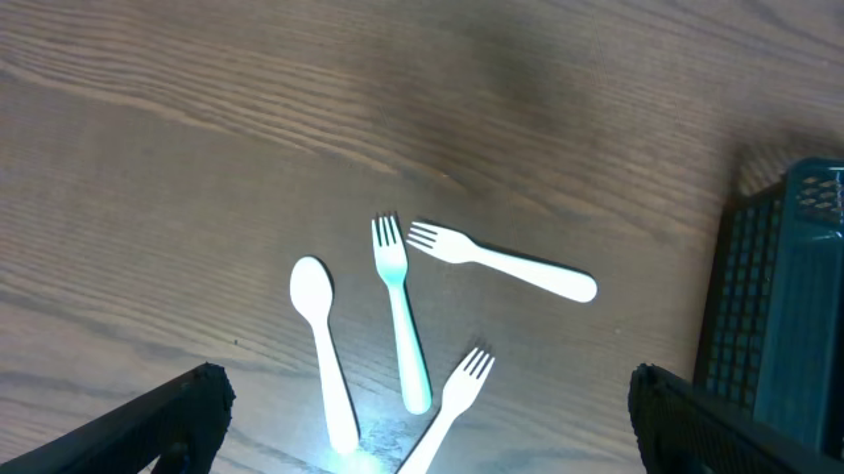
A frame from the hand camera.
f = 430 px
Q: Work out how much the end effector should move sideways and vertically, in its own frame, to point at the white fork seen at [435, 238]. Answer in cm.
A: right by 0.9cm; down by 8.8cm
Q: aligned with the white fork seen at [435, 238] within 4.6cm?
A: nope
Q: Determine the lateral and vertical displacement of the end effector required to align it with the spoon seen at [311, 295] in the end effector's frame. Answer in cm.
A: left by 9.4cm; down by 12.7cm
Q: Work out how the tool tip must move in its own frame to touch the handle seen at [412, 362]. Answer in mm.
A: left by 11mm; down by 170mm; forward by 195mm
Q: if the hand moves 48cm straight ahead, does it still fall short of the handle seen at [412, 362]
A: nope
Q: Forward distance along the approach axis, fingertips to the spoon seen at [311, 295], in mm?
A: 227mm
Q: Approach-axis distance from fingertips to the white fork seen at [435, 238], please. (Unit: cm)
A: 25.3cm
